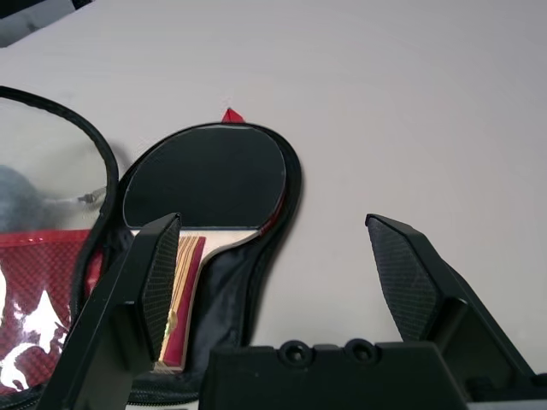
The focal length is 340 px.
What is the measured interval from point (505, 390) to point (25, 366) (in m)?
0.275

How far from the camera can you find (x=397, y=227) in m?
0.109

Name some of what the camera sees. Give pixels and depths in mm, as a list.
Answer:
- red panel [39,272]: 264 mm

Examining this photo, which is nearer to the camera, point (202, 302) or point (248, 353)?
point (248, 353)

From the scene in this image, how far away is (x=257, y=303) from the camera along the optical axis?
231 mm

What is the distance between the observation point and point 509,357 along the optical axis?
2.70 inches

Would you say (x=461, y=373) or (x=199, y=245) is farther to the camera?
(x=199, y=245)

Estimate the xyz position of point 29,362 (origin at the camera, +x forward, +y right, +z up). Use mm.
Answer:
(226, -163, -107)

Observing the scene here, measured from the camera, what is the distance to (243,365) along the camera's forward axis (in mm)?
62

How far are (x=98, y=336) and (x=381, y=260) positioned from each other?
89 mm

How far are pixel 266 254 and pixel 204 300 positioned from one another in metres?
0.054

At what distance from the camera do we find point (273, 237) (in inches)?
10.09

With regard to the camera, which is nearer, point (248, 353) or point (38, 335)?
point (248, 353)

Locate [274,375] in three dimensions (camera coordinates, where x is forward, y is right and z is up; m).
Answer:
(0.060, 0.001, -0.030)

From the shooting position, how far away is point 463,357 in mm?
81

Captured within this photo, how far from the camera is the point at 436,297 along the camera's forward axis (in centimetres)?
8.2

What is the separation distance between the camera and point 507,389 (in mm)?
66
